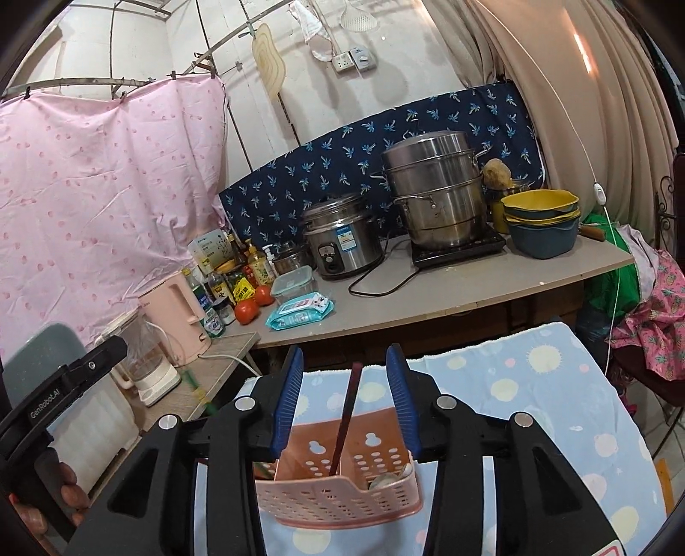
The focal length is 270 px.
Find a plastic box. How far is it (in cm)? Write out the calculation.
Location: (298, 282)
Opposite edges: (271, 294), (313, 276)
Size in the image = sqrt((313 - 271)^2 + (294 - 276)^2) = 46 px
Physical size: about 14.6 cm
Depth = focal length * physical size / size in the image = 270 * 14.6 / 46 = 85.7 cm
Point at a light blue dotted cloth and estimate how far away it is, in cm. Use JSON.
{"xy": [538, 371], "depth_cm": 31.5}
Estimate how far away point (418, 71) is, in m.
0.83
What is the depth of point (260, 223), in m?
1.22
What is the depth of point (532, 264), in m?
0.55
